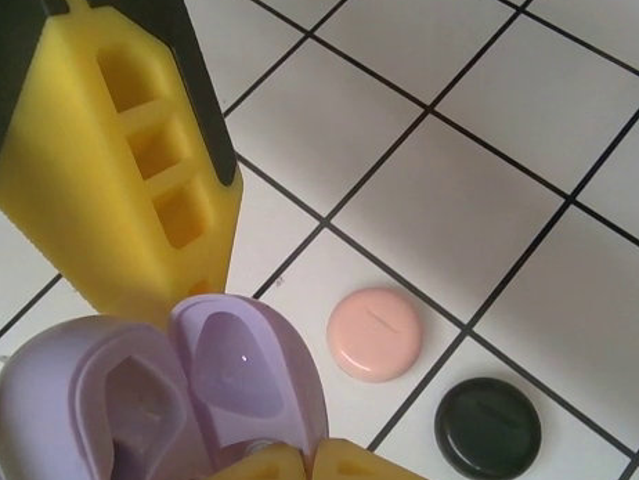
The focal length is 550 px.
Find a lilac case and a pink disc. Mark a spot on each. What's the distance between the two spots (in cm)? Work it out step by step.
Lilac case: pixel (114, 412), depth ~ 8.0 cm
Pink disc: pixel (375, 335), depth ~ 27.5 cm
Difference in the image plane ~ 6.7 cm
Depth difference = 27.5 - 8.0 = 19.5 cm
Straight-line distance = sqrt(difference in the image plane**2 + depth difference**2) = sqrt(6.7**2 + 19.5**2) = 20.6 cm
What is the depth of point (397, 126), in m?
0.338
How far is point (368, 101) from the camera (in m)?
0.346
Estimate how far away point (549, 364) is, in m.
0.281
